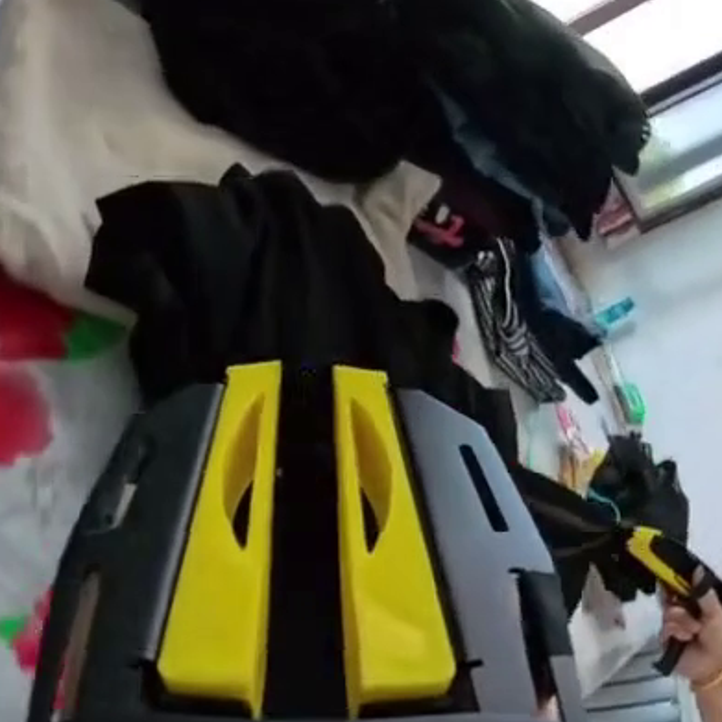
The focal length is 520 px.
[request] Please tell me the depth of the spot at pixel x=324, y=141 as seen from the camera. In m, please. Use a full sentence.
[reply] From the viewpoint of this photo, the spot at pixel x=324, y=141 is 0.526 m away.
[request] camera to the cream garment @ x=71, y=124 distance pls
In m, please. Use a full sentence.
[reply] The distance between the lens and the cream garment @ x=71, y=124 is 0.308 m.
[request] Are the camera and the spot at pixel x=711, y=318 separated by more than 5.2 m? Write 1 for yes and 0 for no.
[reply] 0
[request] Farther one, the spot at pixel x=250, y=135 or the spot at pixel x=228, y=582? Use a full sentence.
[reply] Of the spot at pixel x=250, y=135 and the spot at pixel x=228, y=582, the one farther from the camera is the spot at pixel x=250, y=135.
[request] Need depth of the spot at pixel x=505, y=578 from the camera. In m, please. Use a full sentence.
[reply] The range from the camera to the spot at pixel x=505, y=578 is 0.075 m.
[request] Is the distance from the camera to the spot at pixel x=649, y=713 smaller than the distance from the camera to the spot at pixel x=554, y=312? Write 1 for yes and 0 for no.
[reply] 0
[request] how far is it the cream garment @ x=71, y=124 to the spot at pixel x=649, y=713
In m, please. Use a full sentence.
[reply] Measured point to point, the cream garment @ x=71, y=124 and the spot at pixel x=649, y=713 are 2.476 m apart.
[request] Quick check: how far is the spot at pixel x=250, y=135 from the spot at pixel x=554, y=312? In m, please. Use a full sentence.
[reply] The segment joining the spot at pixel x=250, y=135 and the spot at pixel x=554, y=312 has a length of 0.666 m.
